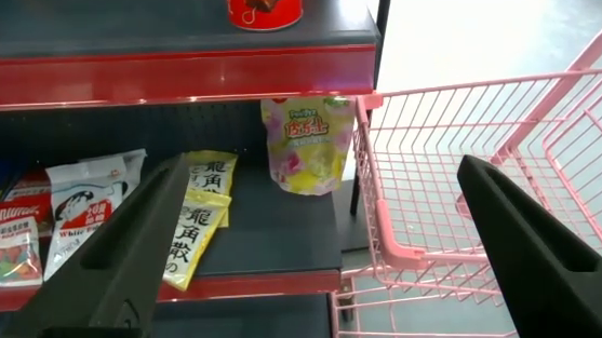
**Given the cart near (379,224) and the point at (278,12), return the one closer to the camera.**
That would be the point at (278,12).

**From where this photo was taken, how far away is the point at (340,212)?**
About 123 cm from the camera.

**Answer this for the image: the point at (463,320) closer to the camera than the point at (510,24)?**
Yes.

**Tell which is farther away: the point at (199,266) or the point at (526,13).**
It would be the point at (526,13).

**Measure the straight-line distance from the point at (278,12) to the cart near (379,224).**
Around 25 cm.

